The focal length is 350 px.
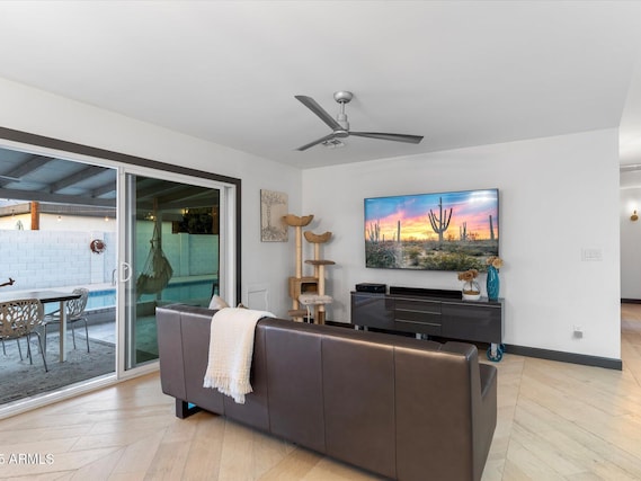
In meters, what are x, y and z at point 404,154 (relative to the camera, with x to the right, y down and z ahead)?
(1.09, -1.10, 4.47)

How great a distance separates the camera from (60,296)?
3.78 metres

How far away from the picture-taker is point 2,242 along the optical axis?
518cm

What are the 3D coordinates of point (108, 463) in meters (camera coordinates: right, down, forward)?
(-1.20, 1.27, 2.03)

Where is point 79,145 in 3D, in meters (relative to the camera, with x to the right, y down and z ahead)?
(-1.96, -0.77, 2.93)

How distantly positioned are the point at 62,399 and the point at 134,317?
817mm

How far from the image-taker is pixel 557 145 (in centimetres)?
360

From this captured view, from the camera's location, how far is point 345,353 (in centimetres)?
168

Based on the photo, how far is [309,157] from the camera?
182 inches

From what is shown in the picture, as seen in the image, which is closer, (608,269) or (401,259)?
(608,269)

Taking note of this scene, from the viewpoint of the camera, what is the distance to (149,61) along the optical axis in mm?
2268

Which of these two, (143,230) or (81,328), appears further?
(81,328)

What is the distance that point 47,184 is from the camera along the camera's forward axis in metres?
5.16

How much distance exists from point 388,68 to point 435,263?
252cm

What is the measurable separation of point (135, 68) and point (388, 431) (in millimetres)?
2644

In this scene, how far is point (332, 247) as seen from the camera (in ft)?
16.8

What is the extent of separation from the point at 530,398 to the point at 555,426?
1.45 ft

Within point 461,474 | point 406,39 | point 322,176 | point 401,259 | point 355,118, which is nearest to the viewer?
point 461,474

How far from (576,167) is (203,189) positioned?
4.01m

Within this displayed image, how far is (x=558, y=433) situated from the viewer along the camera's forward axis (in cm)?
221

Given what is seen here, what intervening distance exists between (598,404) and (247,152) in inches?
169

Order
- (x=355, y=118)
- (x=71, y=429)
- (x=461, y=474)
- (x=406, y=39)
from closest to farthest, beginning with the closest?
(x=461, y=474), (x=406, y=39), (x=71, y=429), (x=355, y=118)

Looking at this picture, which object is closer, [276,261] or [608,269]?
[608,269]
